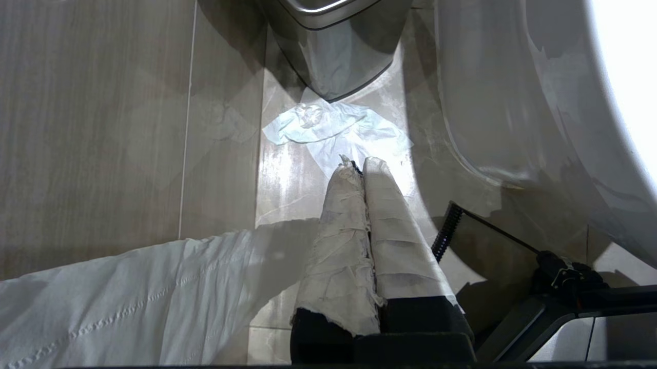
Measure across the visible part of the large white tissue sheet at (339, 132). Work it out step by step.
Real span ≈ 13.6 cm
Endpoints: (319, 165), (358, 105)
Span in the image = √((358 − 319)² + (165 − 105)²) = 72 px
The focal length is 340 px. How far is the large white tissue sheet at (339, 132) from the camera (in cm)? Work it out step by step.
Distance = focal length × real span / span in the image = 340 × 13.6 / 72 = 64.2 cm
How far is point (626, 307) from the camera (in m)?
0.373
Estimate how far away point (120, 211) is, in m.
0.275
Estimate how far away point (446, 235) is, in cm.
63.1
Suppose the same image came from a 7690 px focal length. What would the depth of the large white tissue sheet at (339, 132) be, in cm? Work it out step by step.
Distance = focal length × real span / span in the image = 7690 × 13.6 / 72 = 1452.6 cm
